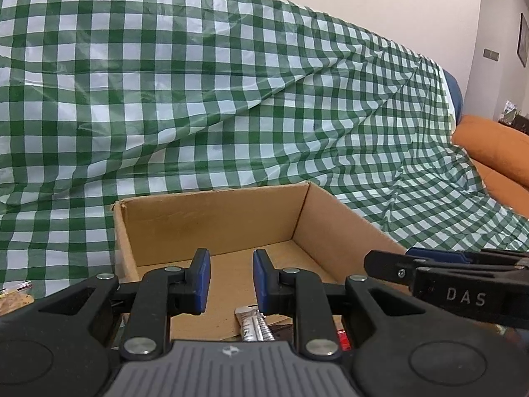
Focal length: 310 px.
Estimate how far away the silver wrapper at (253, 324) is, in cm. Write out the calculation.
Real span ~ 2.8 cm
Endpoints: (239, 328), (265, 321)
Span in the image = sqrt((265 - 239)**2 + (328 - 321)**2) = 27 px
Distance = focal length * real span / span in the image = 310 * 2.8 / 27 = 32.1 cm
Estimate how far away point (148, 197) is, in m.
0.341
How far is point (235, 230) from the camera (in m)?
0.424
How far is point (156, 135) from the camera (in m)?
0.543
